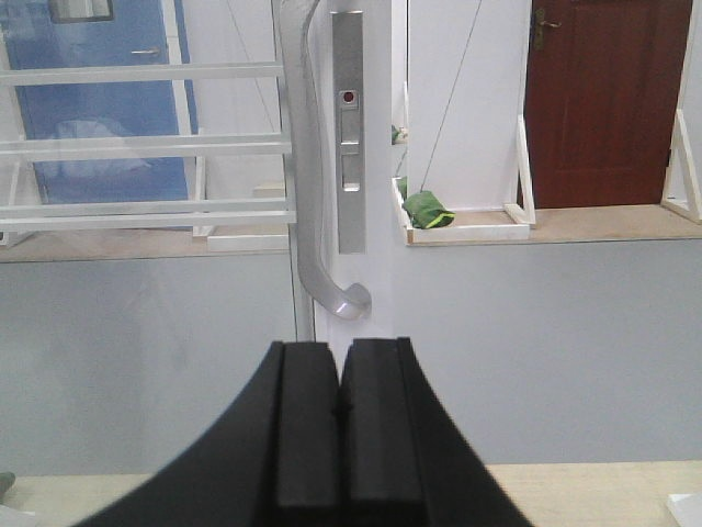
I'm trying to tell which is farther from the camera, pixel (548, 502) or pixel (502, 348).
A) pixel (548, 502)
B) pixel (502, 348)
B) pixel (502, 348)
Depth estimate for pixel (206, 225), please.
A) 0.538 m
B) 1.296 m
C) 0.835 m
A) 0.538 m
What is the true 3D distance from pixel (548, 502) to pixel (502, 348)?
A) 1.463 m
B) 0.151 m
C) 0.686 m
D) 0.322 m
C) 0.686 m
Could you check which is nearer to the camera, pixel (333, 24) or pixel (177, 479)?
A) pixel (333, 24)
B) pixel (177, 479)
B) pixel (177, 479)
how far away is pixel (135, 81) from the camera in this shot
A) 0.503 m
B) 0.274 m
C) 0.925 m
A) 0.503 m
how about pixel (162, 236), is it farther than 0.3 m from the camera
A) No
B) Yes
B) Yes
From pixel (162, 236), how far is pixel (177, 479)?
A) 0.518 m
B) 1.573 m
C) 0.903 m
A) 0.518 m
